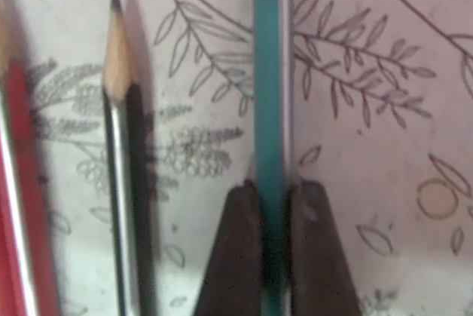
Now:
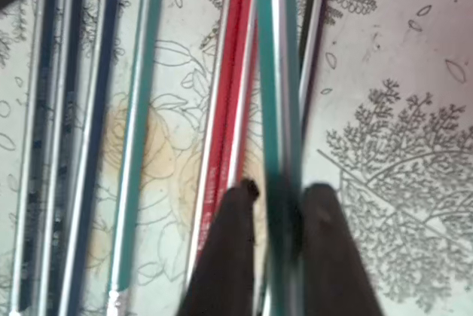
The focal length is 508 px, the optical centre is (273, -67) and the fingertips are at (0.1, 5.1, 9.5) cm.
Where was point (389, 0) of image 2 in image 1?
[249, 148]
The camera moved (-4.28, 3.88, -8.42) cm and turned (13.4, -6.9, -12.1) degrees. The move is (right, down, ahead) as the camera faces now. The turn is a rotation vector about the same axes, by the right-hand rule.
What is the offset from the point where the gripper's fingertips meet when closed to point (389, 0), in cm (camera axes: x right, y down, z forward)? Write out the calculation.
Match in image 1: (249, 148)
Lens distortion: small
Without the rotation = (249, 148) rotated by (-13.4, 6.9, 12.1) degrees = (247, 299)
Shift in y = 299 − 0 = 299 px
Pixels from centre = 299 − (-67) = 366 px
Depth = (focal length × move down − pixels from centre × move ahead) ÷ shift = (508 × 3.88 − 366 × (-8.42)) ÷ 299 = (1971.04 − (-3081.72)) ÷ 299 = 5052.76 ÷ 299 = 16.9 cm
Right of the camera = (x − centre x) × depth ÷ focal length = (389 − 273) × 16.9 ÷ 508 = 3.9 cm
Down from the camera = (y − centre y) × depth ÷ focal length = (0 − (-67)) × 16.9 ÷ 508 = 2.2 cm
From the fingertips = (right, down, depth) − fingertips = (3.9, 2.2, 16.9) − (0.1, 5.1, 9.5) = (3.8, -2.9, 7.4) cm
If I closed now, would that point be between the fingertips? no
